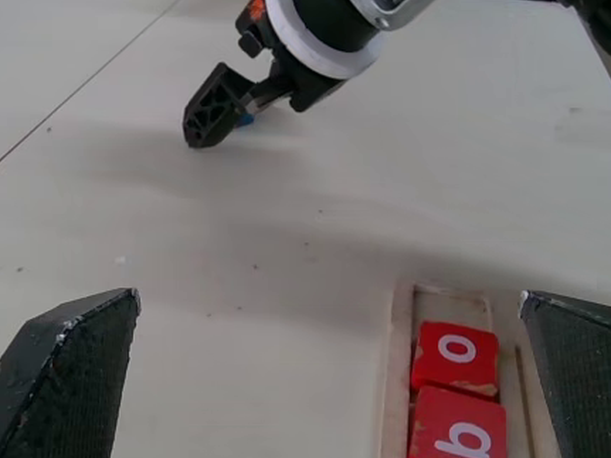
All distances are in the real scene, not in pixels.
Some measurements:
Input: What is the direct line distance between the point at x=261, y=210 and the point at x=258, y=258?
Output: ~3.7 centimeters
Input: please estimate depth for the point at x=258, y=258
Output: ~25.7 centimeters
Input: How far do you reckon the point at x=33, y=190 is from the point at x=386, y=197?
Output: ~18.6 centimeters
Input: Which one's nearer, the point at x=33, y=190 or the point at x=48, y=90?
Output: The point at x=33, y=190
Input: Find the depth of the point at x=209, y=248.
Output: ~25.9 centimeters
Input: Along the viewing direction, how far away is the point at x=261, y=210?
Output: ~28.6 centimeters
